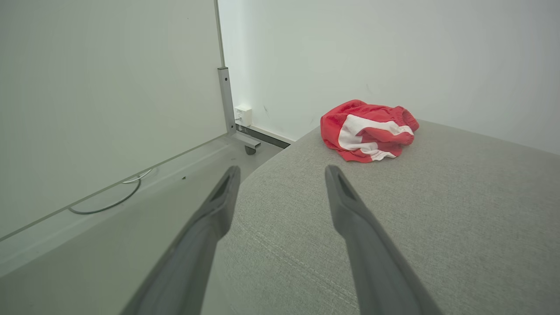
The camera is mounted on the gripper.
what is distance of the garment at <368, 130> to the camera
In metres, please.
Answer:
0.326 metres or so.
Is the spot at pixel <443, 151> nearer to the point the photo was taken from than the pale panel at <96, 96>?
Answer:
yes
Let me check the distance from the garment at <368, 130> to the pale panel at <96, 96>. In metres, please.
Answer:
Somewhere around 0.755 metres.
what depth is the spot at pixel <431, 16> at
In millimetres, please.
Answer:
It's about 542 millimetres away.
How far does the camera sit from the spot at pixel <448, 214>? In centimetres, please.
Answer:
About 25.4 centimetres from the camera.
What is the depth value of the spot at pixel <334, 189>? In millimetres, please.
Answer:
Somewhere near 96 millimetres.
